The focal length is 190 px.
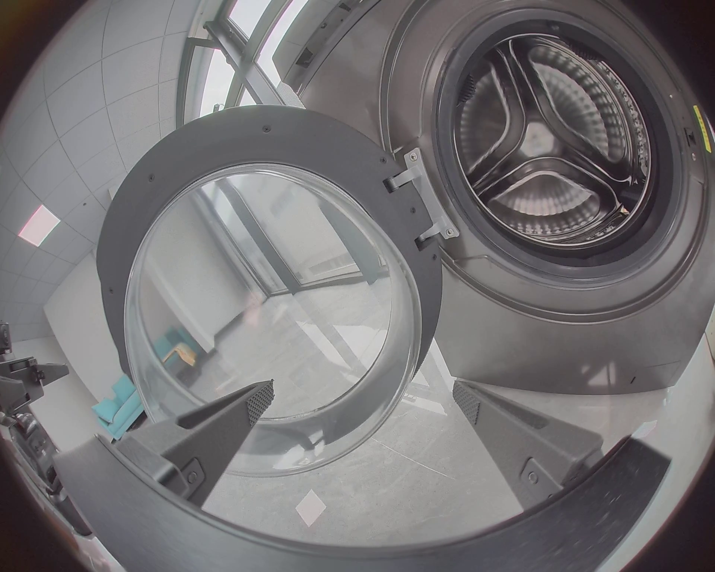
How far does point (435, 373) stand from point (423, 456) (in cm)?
24.0

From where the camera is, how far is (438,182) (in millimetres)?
217

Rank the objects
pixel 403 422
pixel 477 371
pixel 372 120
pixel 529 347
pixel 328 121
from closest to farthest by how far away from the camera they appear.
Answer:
pixel 328 121
pixel 372 120
pixel 529 347
pixel 477 371
pixel 403 422

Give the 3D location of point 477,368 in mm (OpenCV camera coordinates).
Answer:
(276, 189, 383)

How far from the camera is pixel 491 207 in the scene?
259 mm

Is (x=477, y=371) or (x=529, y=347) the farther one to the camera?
(x=477, y=371)

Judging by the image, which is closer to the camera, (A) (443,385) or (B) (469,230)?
(B) (469,230)

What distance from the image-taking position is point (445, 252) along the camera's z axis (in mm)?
279

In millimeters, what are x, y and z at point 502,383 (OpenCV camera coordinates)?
(337, 227, 359)

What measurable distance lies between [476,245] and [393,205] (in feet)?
0.420

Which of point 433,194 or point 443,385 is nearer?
point 433,194

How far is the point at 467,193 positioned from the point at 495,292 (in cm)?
15.1

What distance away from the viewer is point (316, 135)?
0.546ft

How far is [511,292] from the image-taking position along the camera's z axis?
0.784 ft

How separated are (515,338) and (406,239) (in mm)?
267

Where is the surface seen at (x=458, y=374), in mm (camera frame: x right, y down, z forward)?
(262, 232, 447)

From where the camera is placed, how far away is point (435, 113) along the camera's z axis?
6.33 inches

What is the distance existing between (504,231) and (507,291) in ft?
0.296

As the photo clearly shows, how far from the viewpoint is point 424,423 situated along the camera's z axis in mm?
411

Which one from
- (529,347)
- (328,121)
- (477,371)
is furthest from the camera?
(477,371)

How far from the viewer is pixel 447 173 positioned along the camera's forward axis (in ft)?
0.663

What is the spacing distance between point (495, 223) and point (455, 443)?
17.79 inches

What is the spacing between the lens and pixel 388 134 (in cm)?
21.6
